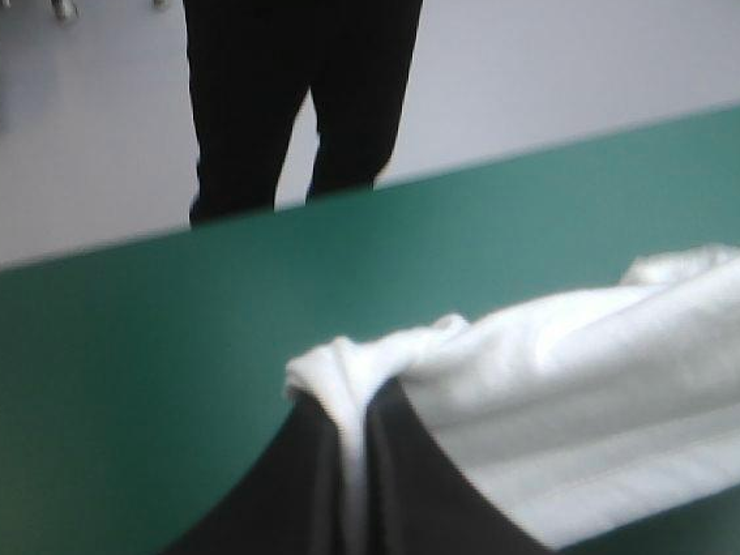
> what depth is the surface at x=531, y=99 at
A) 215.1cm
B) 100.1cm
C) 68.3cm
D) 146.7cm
A
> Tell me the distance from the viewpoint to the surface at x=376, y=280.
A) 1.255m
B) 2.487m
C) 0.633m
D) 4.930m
C
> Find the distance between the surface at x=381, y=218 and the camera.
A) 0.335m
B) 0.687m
B
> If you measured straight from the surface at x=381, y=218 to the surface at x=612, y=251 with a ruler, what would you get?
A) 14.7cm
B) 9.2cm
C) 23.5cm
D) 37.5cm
C
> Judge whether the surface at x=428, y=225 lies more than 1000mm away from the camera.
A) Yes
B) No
B
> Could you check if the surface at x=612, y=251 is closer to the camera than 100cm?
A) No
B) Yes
B
